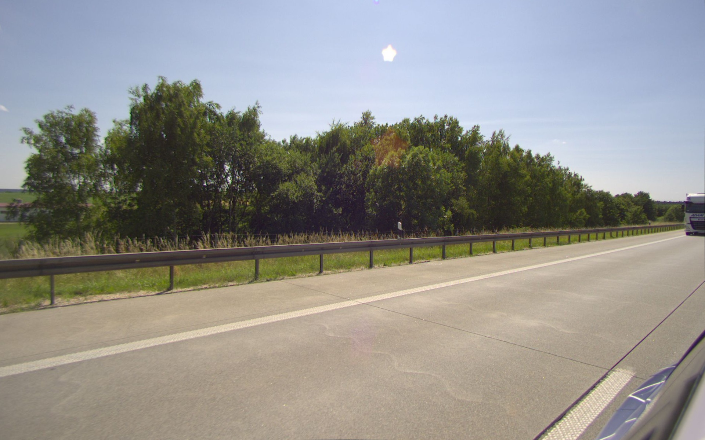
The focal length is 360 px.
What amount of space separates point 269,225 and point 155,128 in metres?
8.72

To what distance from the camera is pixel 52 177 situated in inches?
903

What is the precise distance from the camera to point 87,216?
76.6 feet

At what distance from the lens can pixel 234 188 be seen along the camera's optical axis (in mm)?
35275

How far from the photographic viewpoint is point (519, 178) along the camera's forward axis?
4617cm

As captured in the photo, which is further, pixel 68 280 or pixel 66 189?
pixel 66 189

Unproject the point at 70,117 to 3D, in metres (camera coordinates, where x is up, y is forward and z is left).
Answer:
(6.15, 23.61, 17.96)

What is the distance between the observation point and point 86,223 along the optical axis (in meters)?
22.2

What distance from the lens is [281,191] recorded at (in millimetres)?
24034

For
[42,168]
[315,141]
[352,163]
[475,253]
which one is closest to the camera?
[475,253]

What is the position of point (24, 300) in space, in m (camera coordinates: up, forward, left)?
(-1.50, 6.72, 5.96)

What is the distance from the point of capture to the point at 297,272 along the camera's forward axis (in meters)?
10.2

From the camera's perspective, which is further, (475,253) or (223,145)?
(223,145)

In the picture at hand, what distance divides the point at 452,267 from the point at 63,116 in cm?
2598

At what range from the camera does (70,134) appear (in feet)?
77.1

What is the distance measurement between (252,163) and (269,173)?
2.35 meters

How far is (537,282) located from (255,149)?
21.9m

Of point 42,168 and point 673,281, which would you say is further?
point 42,168

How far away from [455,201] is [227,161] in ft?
71.3

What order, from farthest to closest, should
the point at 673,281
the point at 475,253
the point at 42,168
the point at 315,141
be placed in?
the point at 315,141 > the point at 42,168 > the point at 475,253 > the point at 673,281

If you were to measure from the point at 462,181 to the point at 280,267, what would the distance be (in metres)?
29.4

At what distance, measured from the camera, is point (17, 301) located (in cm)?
661

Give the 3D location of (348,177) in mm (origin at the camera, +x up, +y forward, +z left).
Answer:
(2903, 28411, -61)
